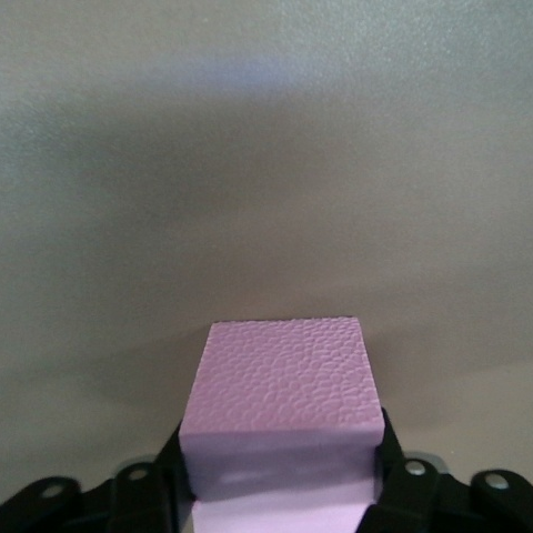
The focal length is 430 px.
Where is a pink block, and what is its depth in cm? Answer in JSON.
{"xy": [282, 428], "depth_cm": 12.1}
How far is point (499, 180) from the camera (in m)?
0.156
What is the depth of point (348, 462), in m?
0.126
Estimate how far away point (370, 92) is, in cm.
14.2
